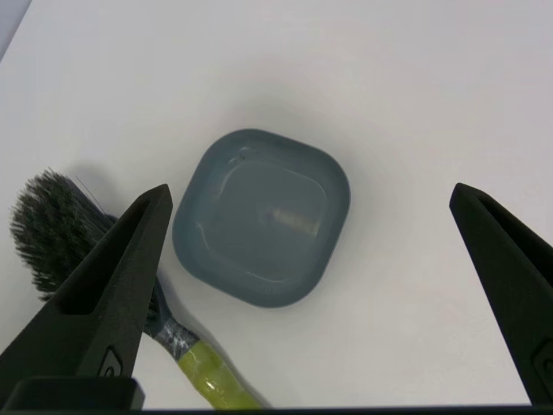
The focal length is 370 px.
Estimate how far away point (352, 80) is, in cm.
34.1
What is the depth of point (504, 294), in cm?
9.2
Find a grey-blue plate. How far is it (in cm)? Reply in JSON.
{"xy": [263, 208], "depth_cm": 32.3}
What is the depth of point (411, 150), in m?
0.32
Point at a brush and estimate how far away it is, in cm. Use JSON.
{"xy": [59, 226], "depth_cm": 28.2}
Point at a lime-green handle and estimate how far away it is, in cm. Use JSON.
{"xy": [207, 370], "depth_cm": 28.0}
